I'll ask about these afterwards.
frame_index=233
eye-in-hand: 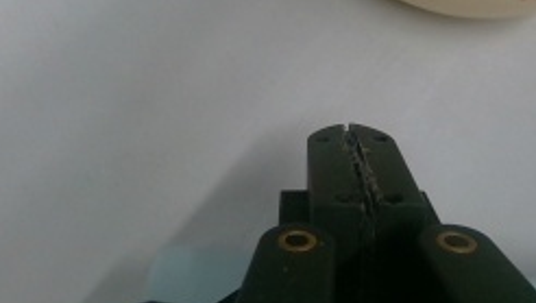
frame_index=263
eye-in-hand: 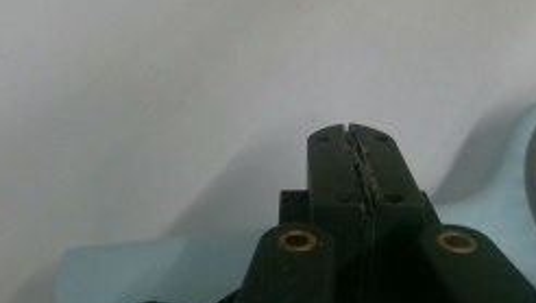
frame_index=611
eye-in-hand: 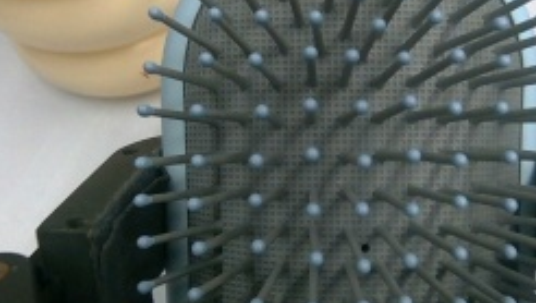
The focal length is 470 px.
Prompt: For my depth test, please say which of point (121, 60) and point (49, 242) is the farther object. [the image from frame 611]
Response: point (121, 60)

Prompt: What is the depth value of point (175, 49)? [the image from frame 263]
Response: about 14.8 cm

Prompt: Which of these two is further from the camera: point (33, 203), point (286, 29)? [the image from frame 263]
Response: point (286, 29)

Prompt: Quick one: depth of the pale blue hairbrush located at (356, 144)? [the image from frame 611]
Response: about 8.3 cm

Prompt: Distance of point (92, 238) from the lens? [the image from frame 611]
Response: about 6.7 cm

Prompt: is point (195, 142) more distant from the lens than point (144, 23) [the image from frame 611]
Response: no

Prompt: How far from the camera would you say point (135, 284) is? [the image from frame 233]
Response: about 11.1 cm

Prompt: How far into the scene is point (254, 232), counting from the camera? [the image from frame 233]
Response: about 11.5 cm

